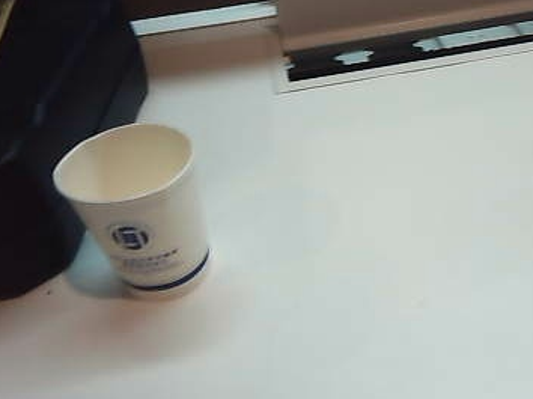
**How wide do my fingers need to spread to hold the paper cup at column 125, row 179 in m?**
about 0.062 m

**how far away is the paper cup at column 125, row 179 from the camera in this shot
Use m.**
about 0.400 m

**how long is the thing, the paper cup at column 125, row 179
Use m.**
about 0.098 m

